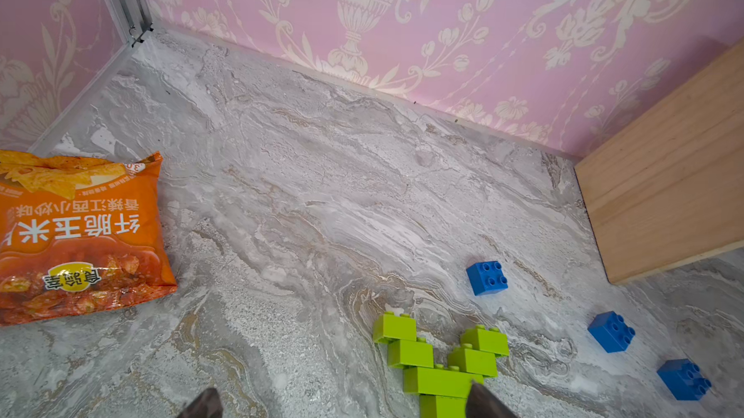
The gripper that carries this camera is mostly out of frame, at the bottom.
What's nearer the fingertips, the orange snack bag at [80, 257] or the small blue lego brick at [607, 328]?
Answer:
orange snack bag
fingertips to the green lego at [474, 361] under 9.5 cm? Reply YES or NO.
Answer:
NO
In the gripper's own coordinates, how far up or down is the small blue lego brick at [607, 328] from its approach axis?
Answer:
down 14.5 cm
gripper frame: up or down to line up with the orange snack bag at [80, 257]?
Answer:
down
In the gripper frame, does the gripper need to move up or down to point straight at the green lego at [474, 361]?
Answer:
down
